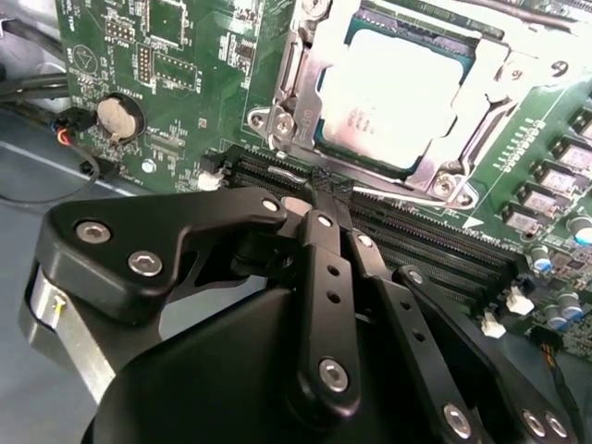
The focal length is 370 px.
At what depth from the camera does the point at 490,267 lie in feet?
0.549

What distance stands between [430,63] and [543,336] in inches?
5.91

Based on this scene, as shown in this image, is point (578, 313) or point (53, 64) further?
point (53, 64)

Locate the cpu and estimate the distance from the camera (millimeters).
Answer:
[388,97], 130 millimeters

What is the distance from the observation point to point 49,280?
0.228ft

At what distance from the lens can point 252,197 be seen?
11.1 cm

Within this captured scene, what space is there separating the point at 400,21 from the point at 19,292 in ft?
0.570

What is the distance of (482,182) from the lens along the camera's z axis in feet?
0.484

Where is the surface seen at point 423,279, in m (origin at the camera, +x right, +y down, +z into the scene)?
(0.043, 0.020, 0.122)

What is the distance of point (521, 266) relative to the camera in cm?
15.7

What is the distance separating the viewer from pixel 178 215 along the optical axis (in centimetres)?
8.7

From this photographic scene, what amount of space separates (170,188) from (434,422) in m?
0.170

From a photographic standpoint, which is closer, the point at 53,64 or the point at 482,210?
the point at 482,210

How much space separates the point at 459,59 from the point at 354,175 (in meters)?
0.060

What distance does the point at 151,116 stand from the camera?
173mm

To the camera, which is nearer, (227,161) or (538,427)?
(538,427)

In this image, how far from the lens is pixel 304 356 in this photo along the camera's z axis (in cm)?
6.3

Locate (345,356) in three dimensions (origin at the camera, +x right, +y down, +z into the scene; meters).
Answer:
(0.009, 0.025, 0.067)
